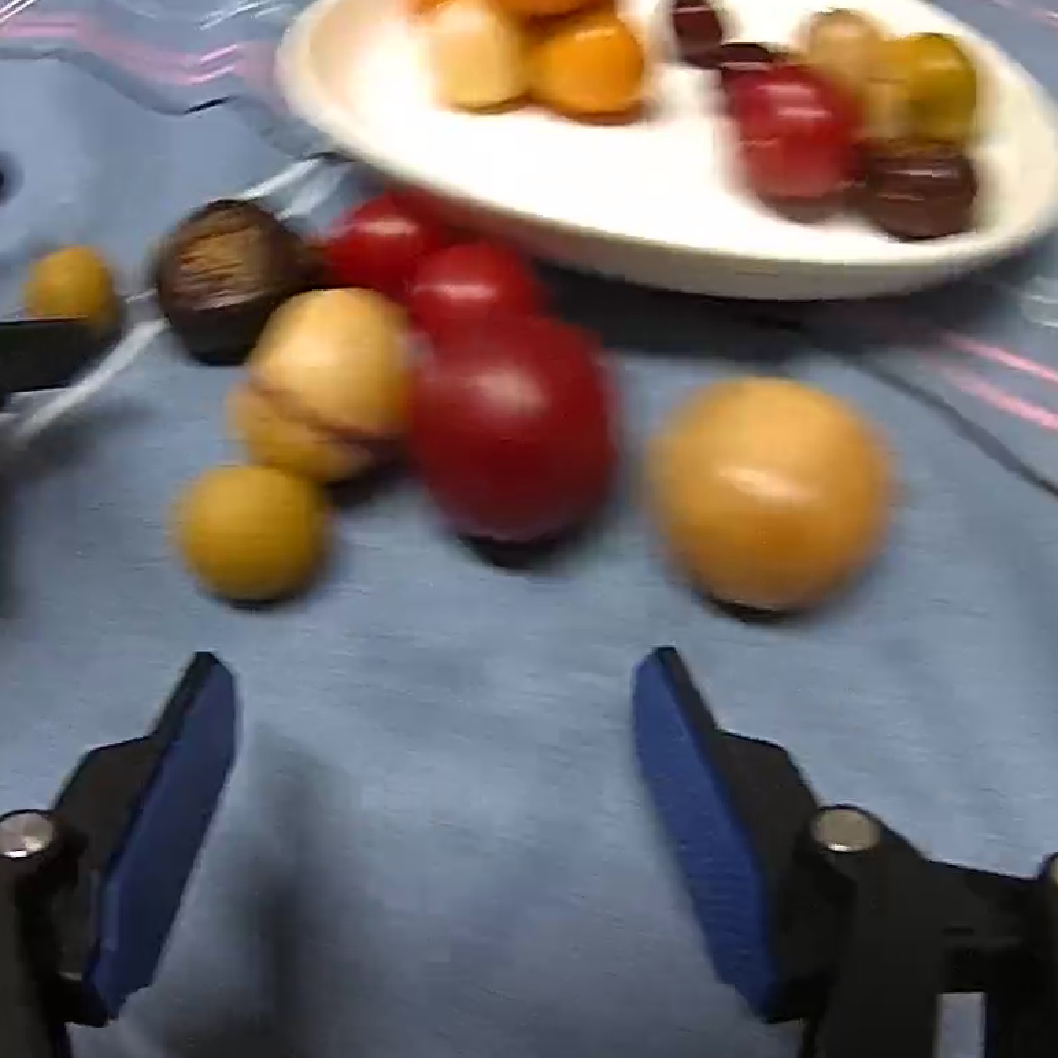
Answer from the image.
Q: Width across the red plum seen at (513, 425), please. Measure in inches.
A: Best guess: 1.5 inches.
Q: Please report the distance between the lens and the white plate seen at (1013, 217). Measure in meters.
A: The depth is 0.178 meters.
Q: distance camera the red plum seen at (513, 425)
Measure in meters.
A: I'd say 0.142 meters.
